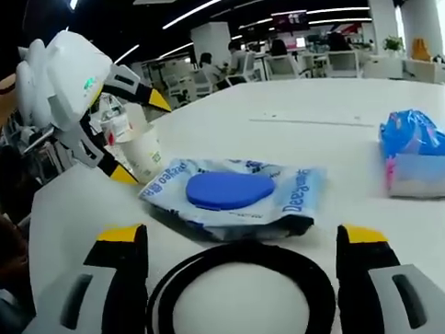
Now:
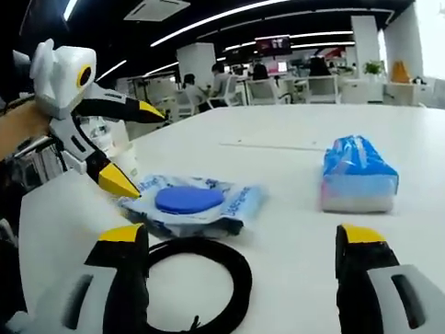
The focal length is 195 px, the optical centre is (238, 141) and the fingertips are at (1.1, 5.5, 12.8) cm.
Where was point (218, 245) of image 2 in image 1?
[281, 250]
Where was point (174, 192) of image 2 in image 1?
[209, 180]
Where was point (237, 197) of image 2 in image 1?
[294, 184]
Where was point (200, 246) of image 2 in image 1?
[256, 252]
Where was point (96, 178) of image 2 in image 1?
[109, 170]
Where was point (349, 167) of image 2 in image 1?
[422, 146]
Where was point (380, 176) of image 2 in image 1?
out of view
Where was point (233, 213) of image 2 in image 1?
[299, 208]
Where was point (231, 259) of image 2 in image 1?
[298, 268]
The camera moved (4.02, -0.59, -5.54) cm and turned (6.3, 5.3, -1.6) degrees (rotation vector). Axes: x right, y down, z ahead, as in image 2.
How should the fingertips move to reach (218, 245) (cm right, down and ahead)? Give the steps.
In image 1: (281, 250)
Lens distortion: too large to triangulate
Depth ≈ 18.4 cm
Right of the camera ≈ -2.1 cm
Down from the camera ≈ 10.9 cm
Offset = (right, down, depth) - fingertips = (-2.1, 10.9, 18.4) - (1.1, 5.5, 12.8) = (-3.2, 5.4, 5.6) cm
Between the fingers? no
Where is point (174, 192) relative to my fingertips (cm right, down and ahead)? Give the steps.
In image 1: (209, 180)
Lens distortion: too large to triangulate
Depth ≈ 28.3 cm
Right of the camera ≈ -10.0 cm
Down from the camera ≈ 7.9 cm
Offset = (right, down, depth) - fingertips = (-10.0, 7.9, 28.3) - (1.1, 5.5, 12.8) = (-11.1, 2.4, 15.5) cm
Between the fingers? no
